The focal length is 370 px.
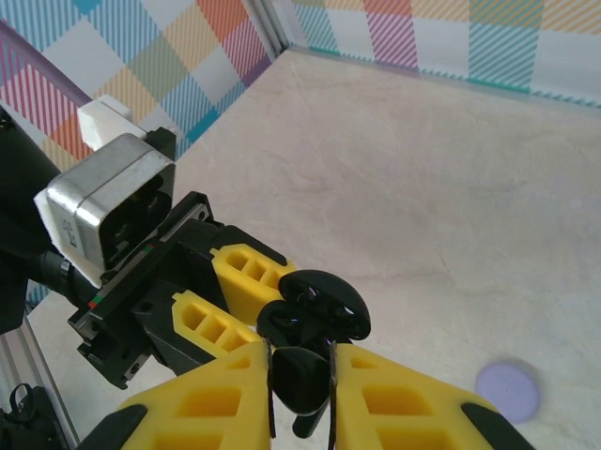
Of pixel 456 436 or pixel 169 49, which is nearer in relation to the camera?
pixel 456 436

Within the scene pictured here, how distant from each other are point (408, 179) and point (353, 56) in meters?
0.331

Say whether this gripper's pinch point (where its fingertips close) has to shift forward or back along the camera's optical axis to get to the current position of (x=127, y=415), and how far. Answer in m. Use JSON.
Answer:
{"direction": "back", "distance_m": 0.033}

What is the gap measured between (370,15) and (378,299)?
0.459 m

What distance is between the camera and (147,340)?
190 mm

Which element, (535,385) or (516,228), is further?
(516,228)

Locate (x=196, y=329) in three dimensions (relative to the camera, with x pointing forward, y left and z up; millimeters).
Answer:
(161, 43, -45)

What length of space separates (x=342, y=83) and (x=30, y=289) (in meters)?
0.676

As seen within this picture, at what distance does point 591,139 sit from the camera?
16.83 inches

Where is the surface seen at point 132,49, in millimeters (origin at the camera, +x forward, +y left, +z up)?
(626, 279, 303)

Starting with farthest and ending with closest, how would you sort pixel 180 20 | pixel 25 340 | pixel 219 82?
pixel 219 82 > pixel 180 20 > pixel 25 340

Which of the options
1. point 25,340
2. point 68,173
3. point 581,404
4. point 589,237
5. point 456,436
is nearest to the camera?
point 456,436

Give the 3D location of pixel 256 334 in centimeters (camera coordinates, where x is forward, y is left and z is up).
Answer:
(17.0, 1.8, -5.0)

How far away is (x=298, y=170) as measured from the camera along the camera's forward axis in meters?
0.575

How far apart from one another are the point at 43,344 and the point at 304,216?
0.465m

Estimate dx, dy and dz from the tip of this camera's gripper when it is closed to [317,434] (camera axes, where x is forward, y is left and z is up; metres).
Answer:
(0.278, -0.021, -0.176)

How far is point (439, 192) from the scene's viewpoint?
46.4 cm

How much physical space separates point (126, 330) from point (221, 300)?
1.90 inches

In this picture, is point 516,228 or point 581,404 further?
point 516,228

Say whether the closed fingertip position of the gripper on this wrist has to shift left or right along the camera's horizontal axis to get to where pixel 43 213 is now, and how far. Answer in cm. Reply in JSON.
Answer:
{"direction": "left", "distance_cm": 9.1}

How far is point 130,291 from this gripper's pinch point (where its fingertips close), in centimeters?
10.6

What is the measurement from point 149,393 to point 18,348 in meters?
0.701

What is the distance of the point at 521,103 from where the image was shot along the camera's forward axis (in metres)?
0.489

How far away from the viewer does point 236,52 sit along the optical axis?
2.517ft

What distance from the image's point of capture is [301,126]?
625 millimetres

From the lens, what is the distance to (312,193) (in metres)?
0.539

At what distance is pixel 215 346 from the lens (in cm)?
15.8
